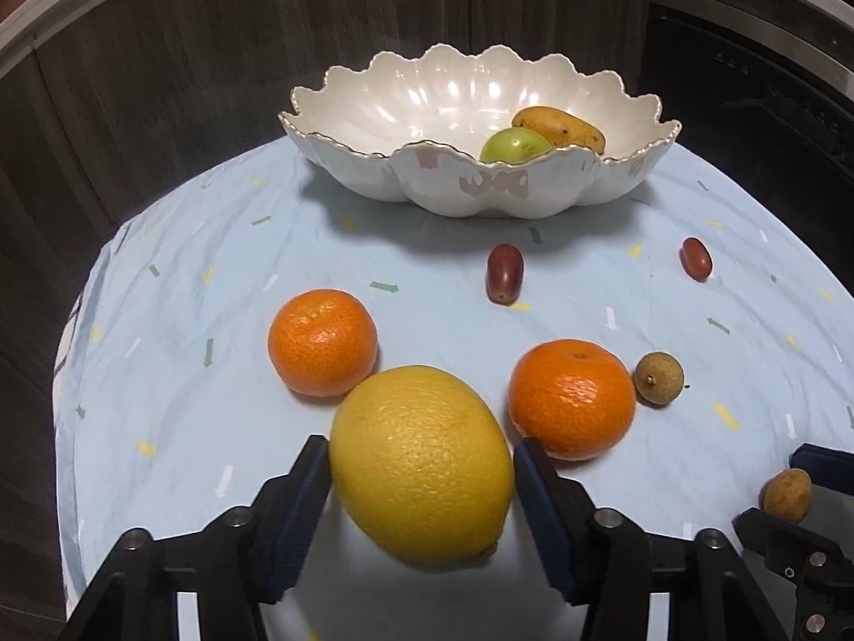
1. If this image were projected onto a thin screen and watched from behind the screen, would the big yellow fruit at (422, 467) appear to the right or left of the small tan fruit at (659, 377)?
right
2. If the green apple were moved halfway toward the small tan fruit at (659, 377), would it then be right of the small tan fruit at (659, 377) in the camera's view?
no
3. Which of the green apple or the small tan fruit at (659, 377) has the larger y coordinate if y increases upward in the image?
the green apple
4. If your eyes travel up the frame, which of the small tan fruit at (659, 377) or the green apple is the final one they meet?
the green apple
